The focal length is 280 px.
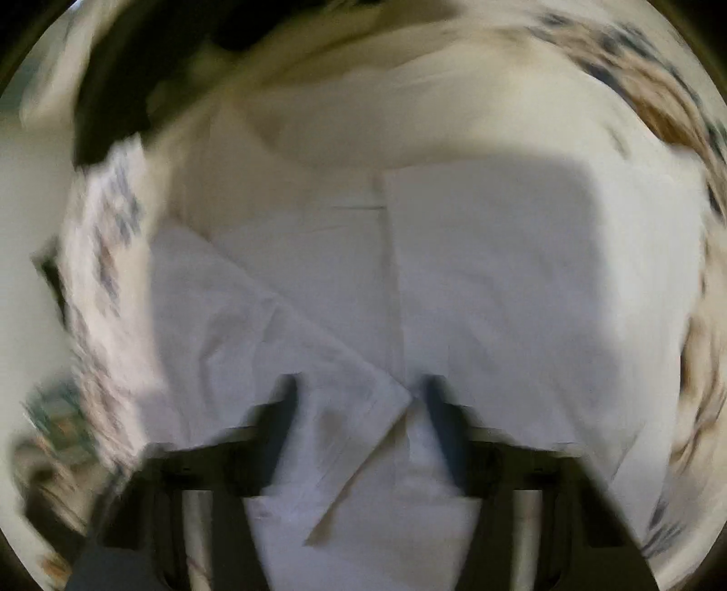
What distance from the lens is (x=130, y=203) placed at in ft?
0.482

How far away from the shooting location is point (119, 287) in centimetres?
15.5
